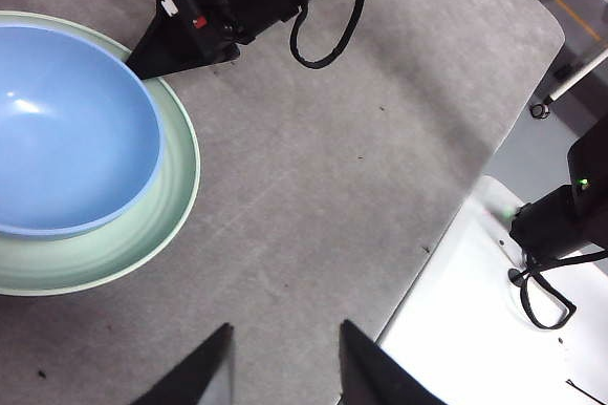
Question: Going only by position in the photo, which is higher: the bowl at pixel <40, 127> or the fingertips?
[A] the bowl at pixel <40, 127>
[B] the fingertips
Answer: [A] the bowl at pixel <40, 127>

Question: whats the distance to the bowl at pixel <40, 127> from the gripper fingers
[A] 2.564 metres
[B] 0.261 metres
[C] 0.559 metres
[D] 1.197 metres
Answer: [B] 0.261 metres

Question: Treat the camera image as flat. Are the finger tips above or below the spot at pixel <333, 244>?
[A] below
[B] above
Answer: [A] below

